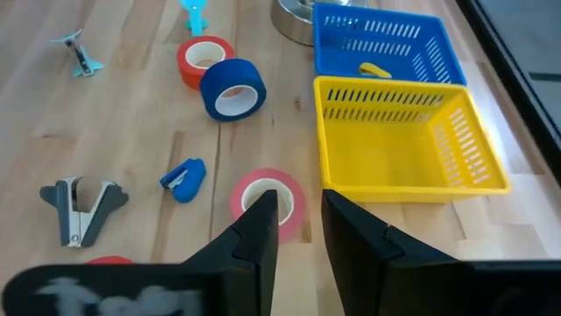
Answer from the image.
The red roll at (205,48), as compared with the yellow tray at (406,149), is found further to the left in the image.
In image terms, to be aligned with the gripper, the blue tape roll at (232,75) must travel to the right.
From the camera's view, relative to the yellow tray at (406,149), the pink tape roll at (266,179) is on the left.
The blue tape roll at (232,75) is the target; the vertical direction the pink tape roll at (266,179) needs to travel in the image is up.
Vertical direction in the photo, the red roll at (205,48) to the yellow tray at (406,149): down.
